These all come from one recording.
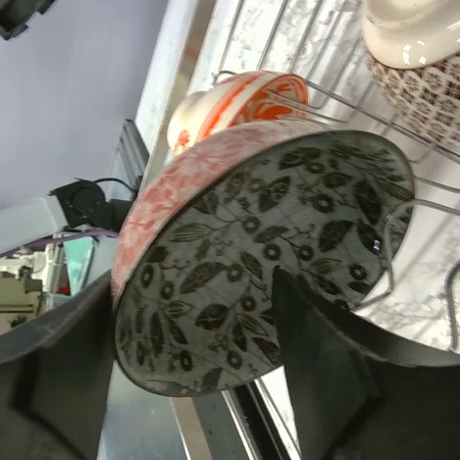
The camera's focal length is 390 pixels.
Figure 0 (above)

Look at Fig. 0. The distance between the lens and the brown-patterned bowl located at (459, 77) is 144 mm.
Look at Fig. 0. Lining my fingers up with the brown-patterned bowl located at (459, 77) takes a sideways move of 100 mm to the right.
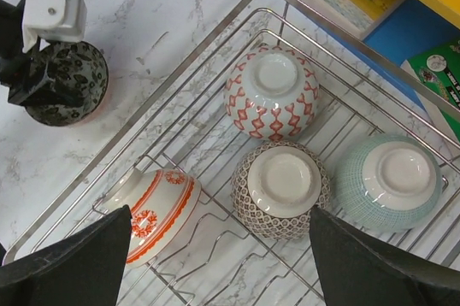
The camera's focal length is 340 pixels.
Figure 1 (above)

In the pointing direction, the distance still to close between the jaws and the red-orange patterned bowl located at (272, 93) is 211 mm.
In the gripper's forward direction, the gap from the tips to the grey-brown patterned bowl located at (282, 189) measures 118 mm.
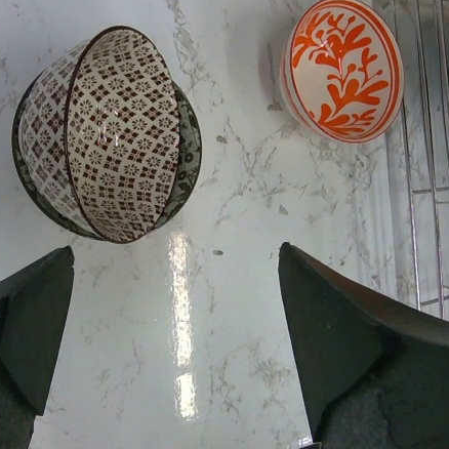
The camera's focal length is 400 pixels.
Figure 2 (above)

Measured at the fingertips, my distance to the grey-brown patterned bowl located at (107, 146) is 145 mm.
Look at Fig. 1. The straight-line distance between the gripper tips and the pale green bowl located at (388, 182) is 239 mm.
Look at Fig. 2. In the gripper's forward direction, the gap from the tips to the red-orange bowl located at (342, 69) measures 242 mm.
